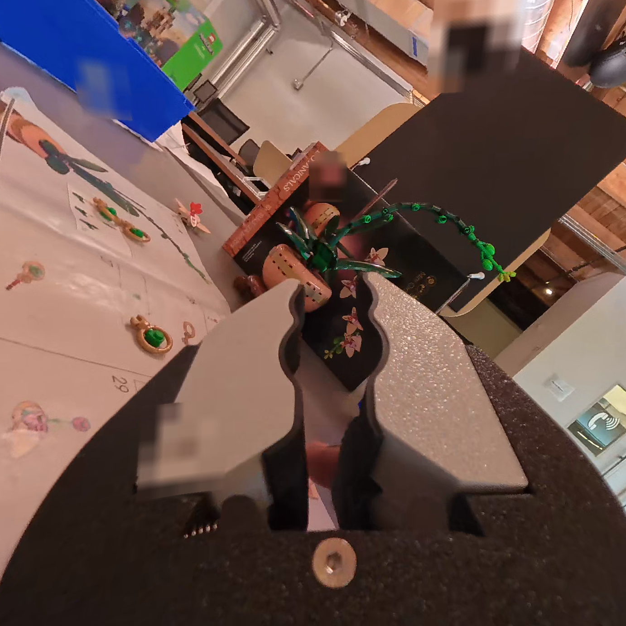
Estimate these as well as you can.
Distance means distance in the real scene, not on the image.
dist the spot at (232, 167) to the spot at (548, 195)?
231.0 centimeters
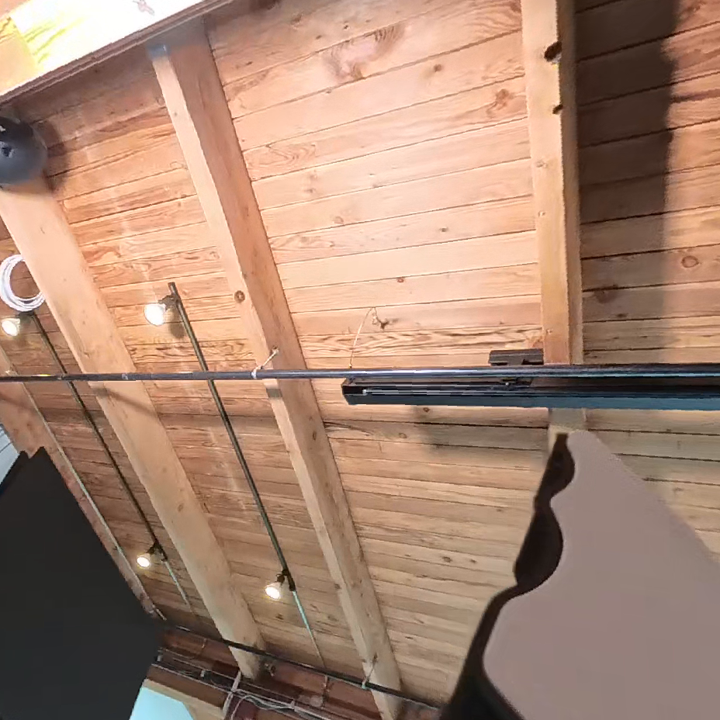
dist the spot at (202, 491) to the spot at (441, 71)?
298.3 centimeters
